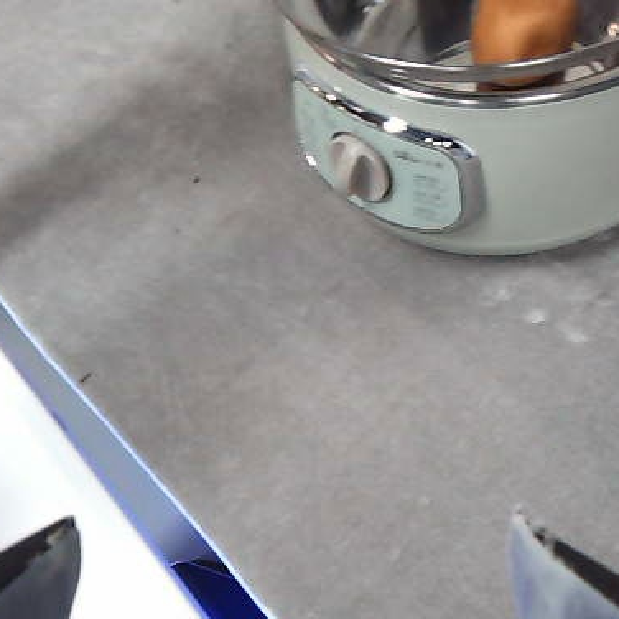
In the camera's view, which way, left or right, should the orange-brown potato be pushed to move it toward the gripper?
Left.
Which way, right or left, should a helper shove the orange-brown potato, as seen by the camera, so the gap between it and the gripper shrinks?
Left.
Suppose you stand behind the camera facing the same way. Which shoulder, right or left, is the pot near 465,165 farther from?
Left.
